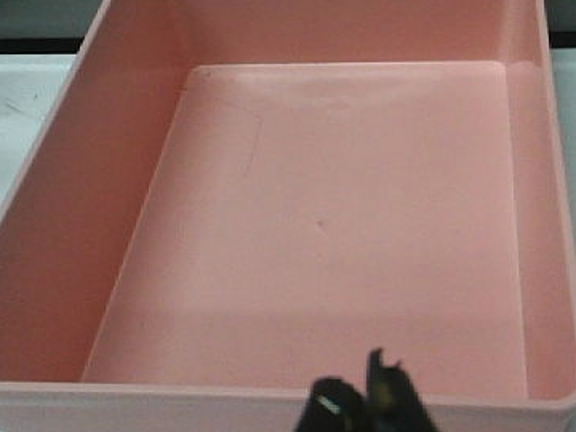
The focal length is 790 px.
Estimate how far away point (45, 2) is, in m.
0.554
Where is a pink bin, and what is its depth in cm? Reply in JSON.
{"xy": [295, 165], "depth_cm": 47.8}
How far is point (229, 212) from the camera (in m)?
0.458
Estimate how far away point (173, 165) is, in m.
0.487
